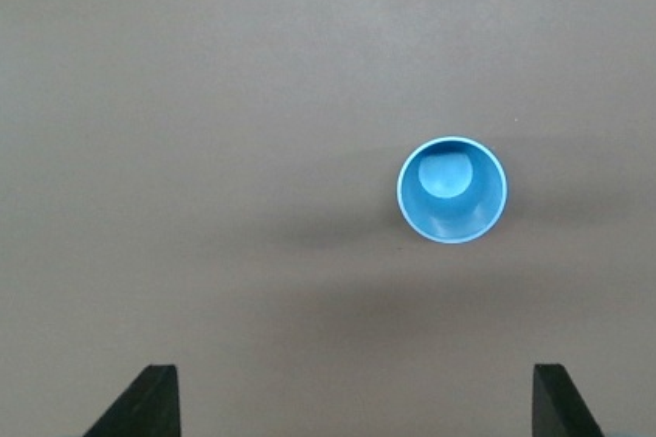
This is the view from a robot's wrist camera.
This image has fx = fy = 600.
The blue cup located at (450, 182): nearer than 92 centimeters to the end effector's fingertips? yes
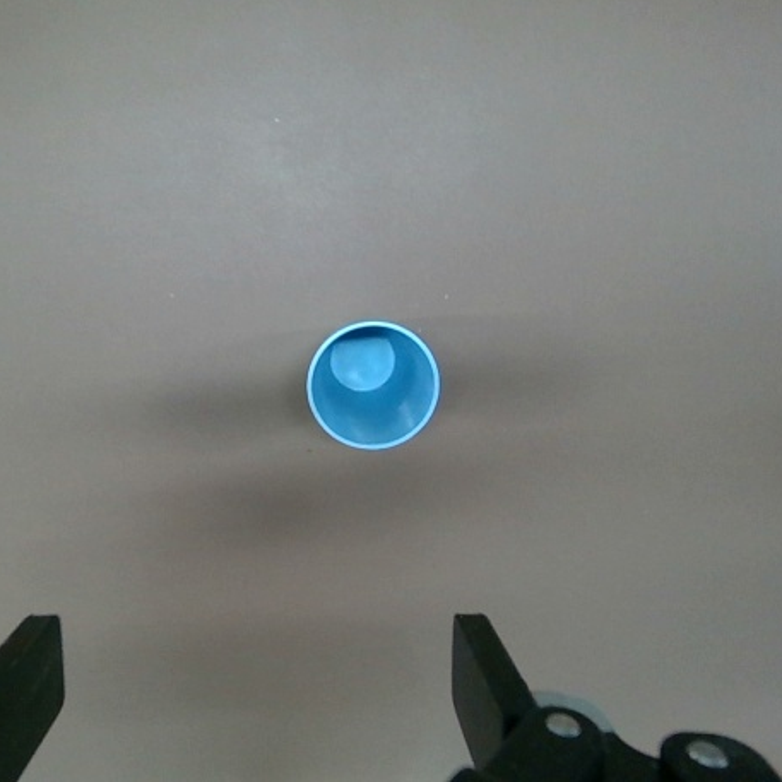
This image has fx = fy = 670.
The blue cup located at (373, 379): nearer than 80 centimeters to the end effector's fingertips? yes
